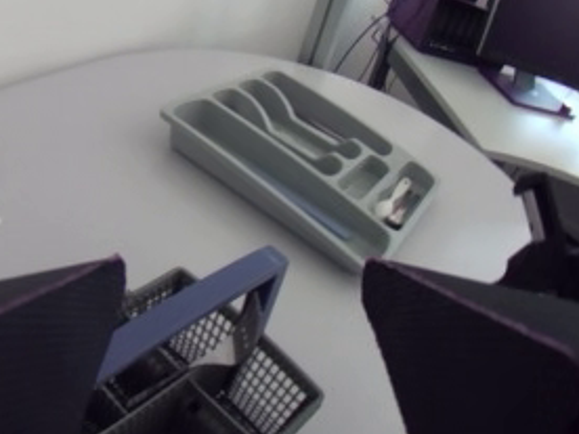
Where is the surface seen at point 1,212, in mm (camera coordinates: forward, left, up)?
(475, 329, -3)

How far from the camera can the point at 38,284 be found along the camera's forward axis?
7.2 cm

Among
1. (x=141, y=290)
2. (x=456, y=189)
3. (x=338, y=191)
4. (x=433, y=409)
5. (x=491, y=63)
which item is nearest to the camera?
(x=433, y=409)

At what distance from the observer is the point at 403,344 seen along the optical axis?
9.1cm

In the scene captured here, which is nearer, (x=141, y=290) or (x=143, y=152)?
(x=141, y=290)

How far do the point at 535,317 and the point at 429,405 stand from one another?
0.097 feet

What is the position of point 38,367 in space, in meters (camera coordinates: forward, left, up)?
(0.068, 0.040, -0.026)

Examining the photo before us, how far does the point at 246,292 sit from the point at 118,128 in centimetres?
49.2

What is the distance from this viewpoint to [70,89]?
688 mm

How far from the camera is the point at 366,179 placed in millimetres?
715

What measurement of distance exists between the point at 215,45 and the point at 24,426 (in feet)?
3.683

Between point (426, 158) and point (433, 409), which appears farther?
point (426, 158)

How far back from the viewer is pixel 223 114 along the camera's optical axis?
668 mm

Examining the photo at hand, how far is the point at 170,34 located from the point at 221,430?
2.799 ft

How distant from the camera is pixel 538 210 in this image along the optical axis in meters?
0.274

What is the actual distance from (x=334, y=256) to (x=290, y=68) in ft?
1.796

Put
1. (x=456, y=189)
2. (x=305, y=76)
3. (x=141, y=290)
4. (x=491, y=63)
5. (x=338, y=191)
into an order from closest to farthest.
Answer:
(x=141, y=290)
(x=338, y=191)
(x=456, y=189)
(x=305, y=76)
(x=491, y=63)

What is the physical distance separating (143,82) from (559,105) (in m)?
1.305

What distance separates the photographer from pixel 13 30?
61.0 cm

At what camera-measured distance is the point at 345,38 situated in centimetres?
157.5

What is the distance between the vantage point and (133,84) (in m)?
0.753

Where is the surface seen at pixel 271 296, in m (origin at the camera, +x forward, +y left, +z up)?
(0.291, 0.010, -0.049)

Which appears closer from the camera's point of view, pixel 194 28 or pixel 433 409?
pixel 433 409
